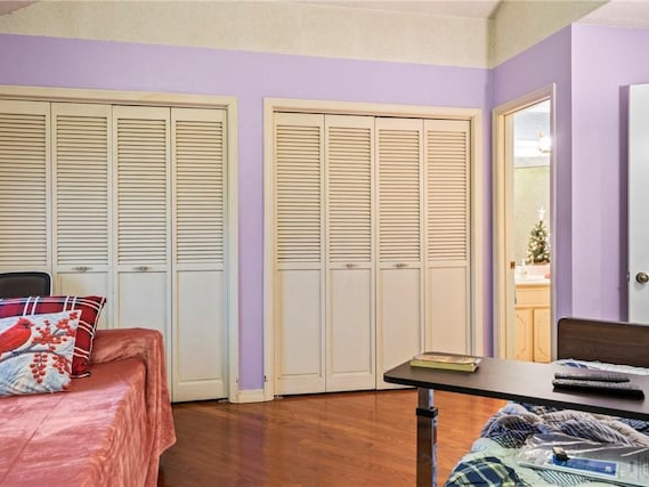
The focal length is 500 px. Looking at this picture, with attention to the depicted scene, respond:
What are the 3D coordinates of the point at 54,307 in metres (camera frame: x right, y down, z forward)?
(-1.19, 0.28, 2.21)

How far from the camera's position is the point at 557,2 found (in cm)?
308

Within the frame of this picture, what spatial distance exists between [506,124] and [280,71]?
5.70 feet

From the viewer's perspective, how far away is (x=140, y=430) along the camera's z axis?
1972 mm

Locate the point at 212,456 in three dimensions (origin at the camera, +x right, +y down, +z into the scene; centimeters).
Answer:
(-57, 109, 255)

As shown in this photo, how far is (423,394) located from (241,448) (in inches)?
62.2

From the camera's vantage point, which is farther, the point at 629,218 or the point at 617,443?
the point at 629,218

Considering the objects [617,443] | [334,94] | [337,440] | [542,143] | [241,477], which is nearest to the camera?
[617,443]

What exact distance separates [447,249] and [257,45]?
6.66 ft

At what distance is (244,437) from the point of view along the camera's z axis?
111 inches

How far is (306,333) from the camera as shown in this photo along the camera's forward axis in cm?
361

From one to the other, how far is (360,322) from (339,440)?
3.55 ft

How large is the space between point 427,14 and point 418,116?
74cm

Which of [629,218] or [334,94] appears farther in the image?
[334,94]

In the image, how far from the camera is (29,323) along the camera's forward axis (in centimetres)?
204

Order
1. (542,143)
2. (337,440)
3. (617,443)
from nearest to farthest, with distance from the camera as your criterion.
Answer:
(617,443), (337,440), (542,143)

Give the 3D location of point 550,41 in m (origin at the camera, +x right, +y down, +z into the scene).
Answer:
(1.42, -1.27, 3.14)

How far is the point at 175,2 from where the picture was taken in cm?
333

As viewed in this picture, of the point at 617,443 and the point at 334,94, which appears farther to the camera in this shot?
the point at 334,94

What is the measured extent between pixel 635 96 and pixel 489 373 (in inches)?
90.2

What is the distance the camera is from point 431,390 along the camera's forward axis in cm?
139

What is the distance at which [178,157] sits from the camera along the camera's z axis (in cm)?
343

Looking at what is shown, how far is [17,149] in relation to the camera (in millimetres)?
3231
